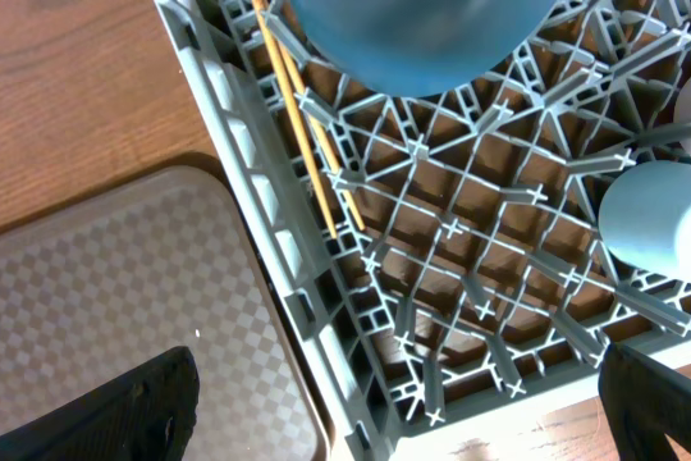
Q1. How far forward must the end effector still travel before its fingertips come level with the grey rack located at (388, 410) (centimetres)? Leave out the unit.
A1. 16.7

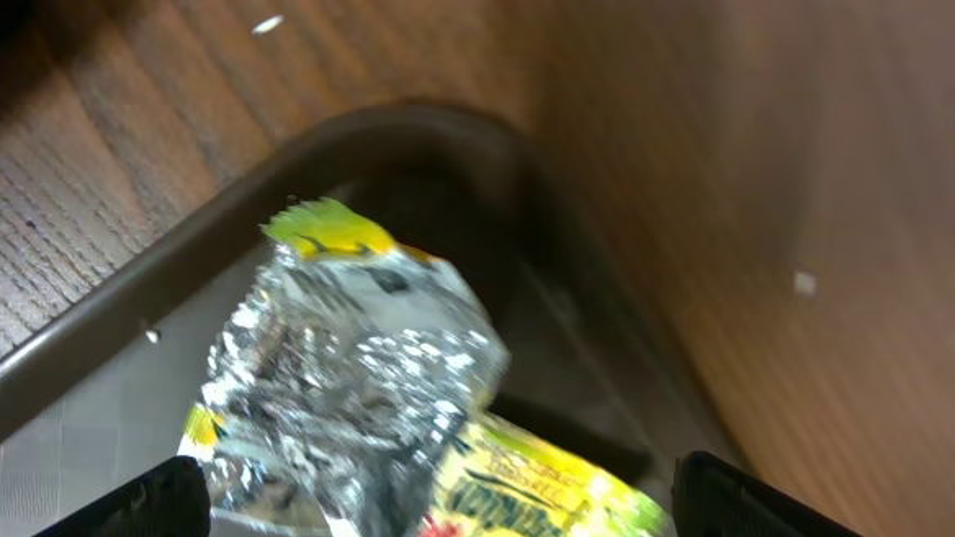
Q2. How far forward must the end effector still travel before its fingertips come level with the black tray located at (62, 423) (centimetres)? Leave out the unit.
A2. 3.3

